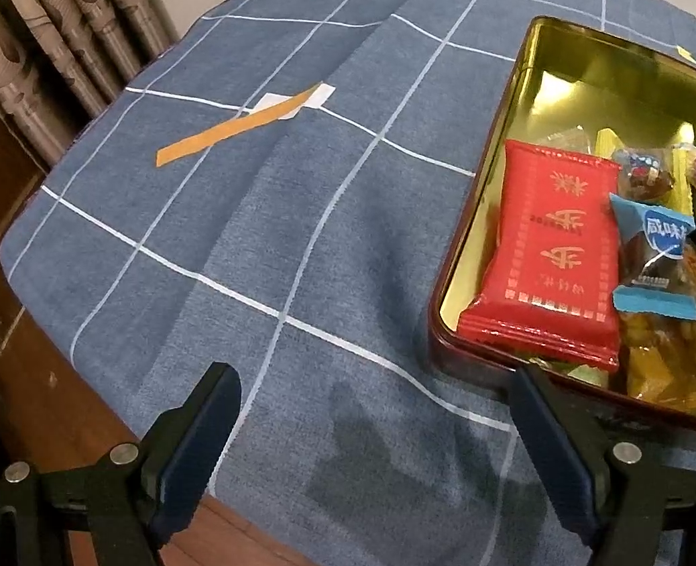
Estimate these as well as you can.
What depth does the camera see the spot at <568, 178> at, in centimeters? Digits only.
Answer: 16.4
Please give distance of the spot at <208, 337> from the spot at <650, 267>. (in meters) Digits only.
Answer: 0.202
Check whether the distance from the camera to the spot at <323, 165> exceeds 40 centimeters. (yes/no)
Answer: No.
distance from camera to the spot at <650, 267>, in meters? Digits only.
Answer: 0.121
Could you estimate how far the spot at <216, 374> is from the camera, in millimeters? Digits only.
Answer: 102
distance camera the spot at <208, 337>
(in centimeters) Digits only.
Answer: 20.4
